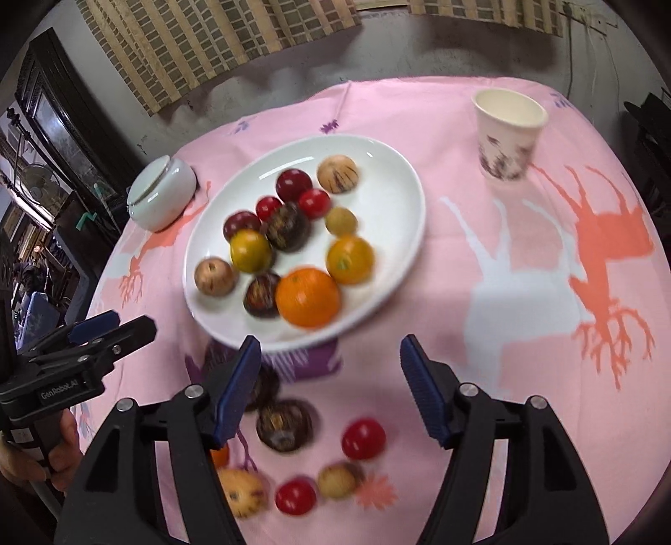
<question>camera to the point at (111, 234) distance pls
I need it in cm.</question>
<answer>I'd estimate 122 centimeters.</answer>
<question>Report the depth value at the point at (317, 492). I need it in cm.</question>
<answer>The point at (317, 492) sits about 14 centimeters away.</answer>
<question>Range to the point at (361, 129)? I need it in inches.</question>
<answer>Its depth is about 12 inches.</answer>
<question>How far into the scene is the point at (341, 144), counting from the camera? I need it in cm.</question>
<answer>Its depth is about 28 centimeters.</answer>
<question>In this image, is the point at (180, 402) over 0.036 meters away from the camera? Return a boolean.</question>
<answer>true</answer>
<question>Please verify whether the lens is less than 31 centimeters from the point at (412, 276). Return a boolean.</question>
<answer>true</answer>
